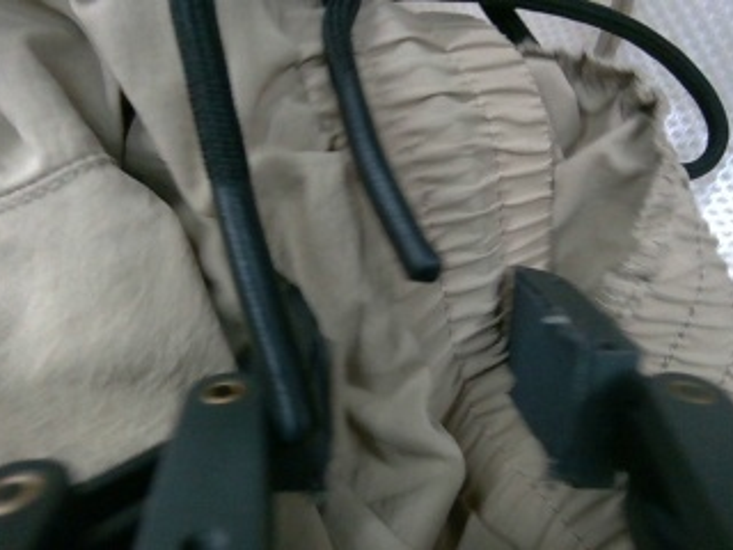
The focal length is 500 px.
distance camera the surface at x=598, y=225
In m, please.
~0.099 m
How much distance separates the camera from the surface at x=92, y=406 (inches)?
~3.3 in
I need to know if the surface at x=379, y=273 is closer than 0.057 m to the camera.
no
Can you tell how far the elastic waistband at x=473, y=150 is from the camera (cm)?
~9.3 cm
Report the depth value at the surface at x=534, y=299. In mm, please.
~85 mm
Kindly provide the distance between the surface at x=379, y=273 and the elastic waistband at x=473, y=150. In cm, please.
~2.9 cm
